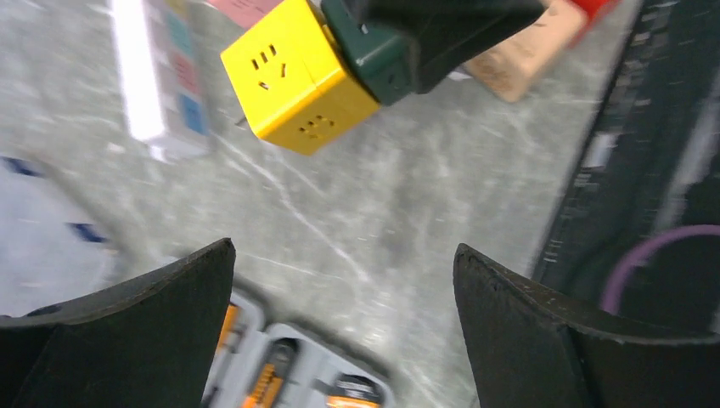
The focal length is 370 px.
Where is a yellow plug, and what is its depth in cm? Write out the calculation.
Position in the image: (306, 102)
Edges: (256, 24), (330, 140)
Size in the image = √((330 - 256)² + (140 - 24)²) = 138 px
Real size ≈ 7.5 cm
Distance from the camera = focal length · real size / size in the image = 370 · 7.5 / 138 = 20.1 cm
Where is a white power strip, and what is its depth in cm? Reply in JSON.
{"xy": [165, 115], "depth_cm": 30.2}
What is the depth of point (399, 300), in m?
0.32
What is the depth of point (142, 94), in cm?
30.0
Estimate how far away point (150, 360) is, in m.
0.09
